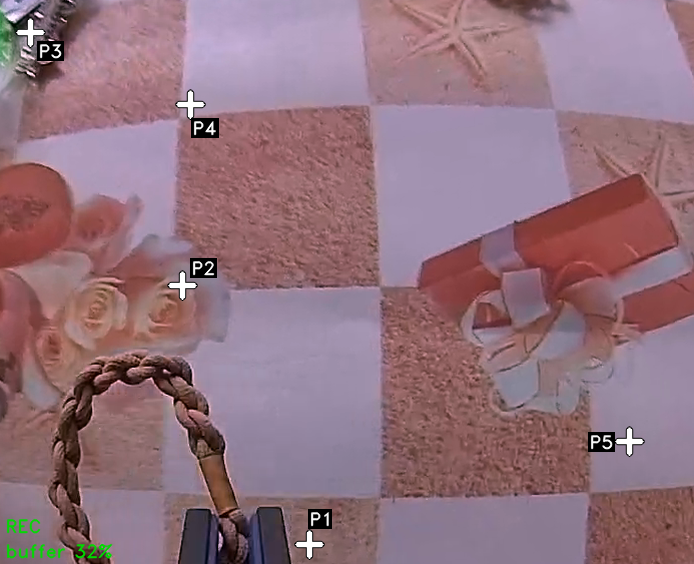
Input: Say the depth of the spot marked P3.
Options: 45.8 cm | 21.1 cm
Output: 21.1 cm
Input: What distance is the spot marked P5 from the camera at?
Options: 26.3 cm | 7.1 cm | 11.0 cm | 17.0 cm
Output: 17.0 cm
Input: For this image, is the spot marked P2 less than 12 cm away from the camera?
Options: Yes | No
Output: No
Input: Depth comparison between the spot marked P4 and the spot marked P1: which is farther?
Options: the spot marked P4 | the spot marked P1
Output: the spot marked P4
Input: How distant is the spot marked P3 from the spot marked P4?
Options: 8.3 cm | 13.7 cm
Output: 8.3 cm
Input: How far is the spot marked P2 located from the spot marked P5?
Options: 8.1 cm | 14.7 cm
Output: 14.7 cm
